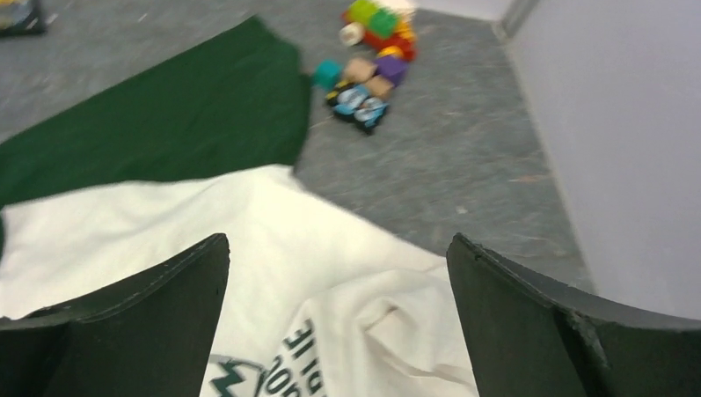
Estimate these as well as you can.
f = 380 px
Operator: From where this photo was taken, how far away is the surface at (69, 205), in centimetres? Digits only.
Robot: 33.8
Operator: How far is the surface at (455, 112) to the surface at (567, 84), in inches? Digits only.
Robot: 6.9
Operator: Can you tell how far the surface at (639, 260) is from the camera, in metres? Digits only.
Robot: 0.425
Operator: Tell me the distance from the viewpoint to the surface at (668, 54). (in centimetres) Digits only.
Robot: 41.5
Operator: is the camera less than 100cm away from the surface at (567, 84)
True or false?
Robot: True
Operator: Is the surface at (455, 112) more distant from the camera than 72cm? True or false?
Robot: False
